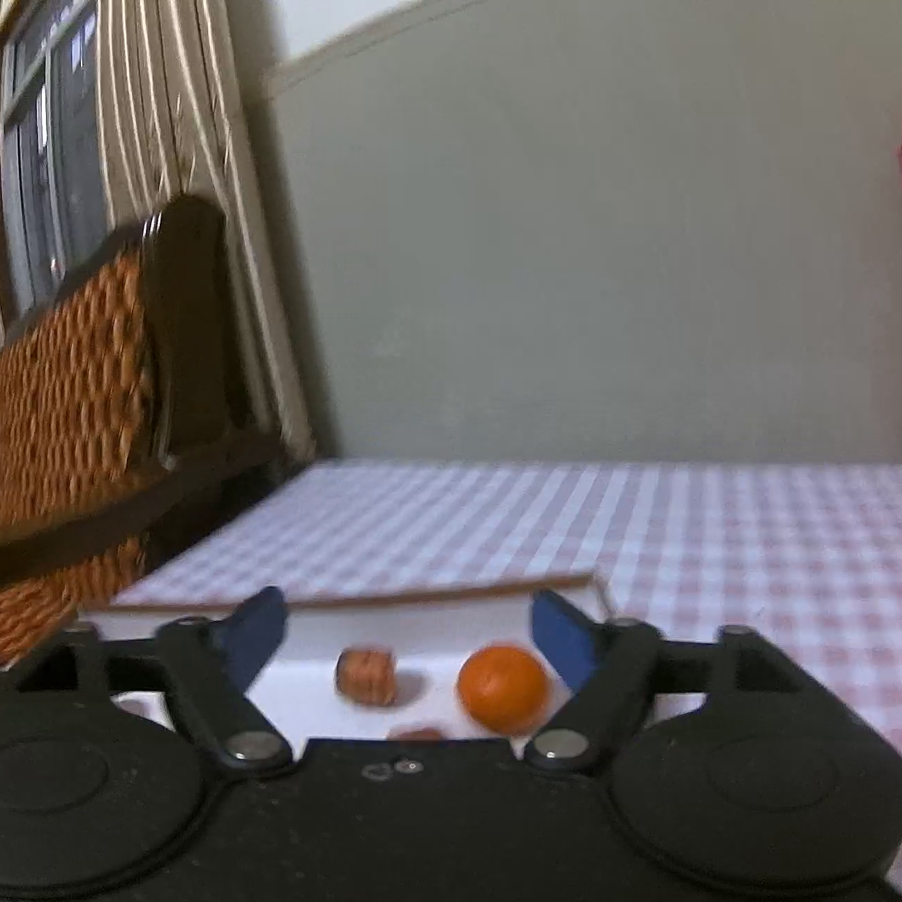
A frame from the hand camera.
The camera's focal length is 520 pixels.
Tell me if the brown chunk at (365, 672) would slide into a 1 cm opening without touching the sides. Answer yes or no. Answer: no
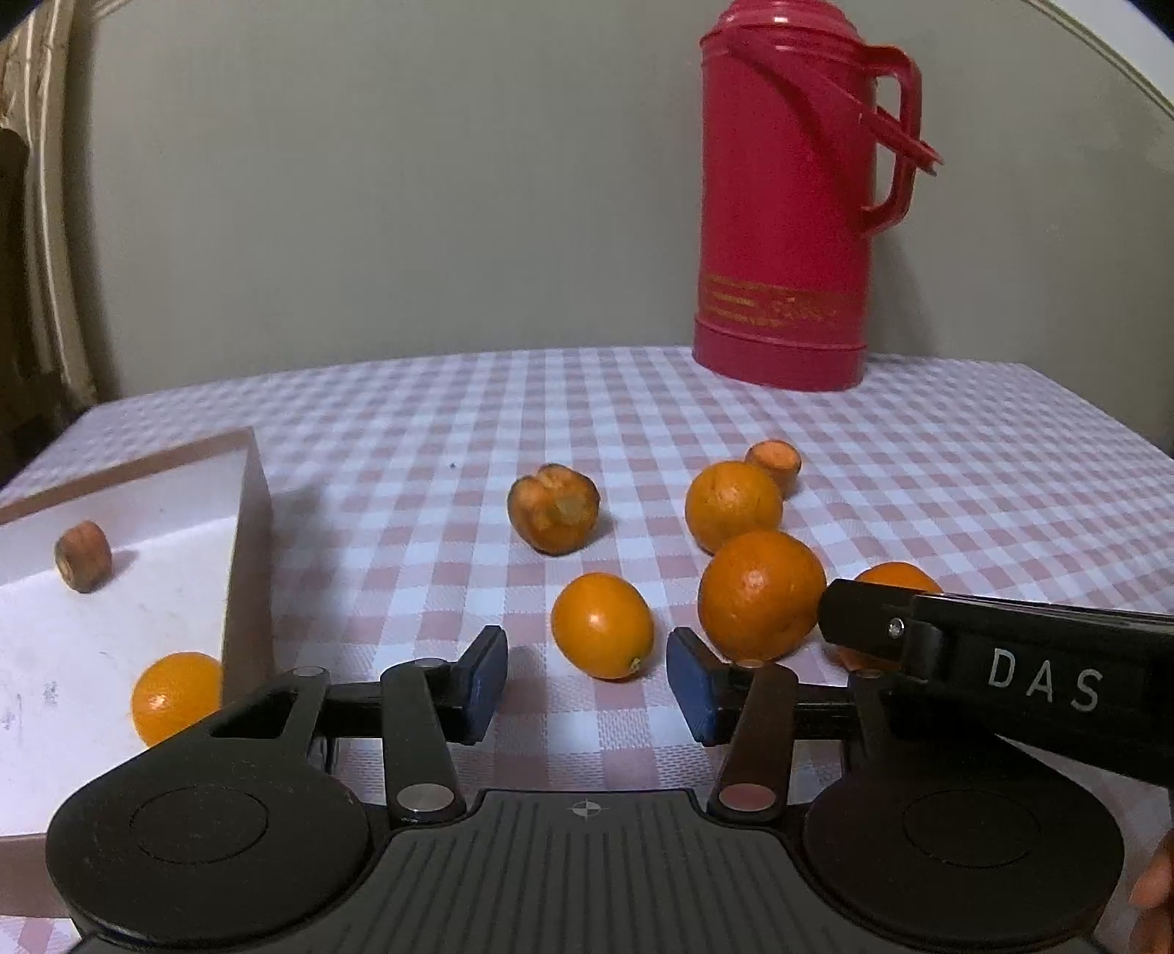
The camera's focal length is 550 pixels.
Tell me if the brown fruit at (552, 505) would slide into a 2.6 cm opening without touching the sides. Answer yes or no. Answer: no
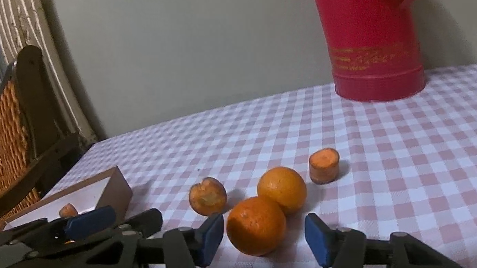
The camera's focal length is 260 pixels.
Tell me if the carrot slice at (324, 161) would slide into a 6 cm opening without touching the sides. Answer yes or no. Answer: yes
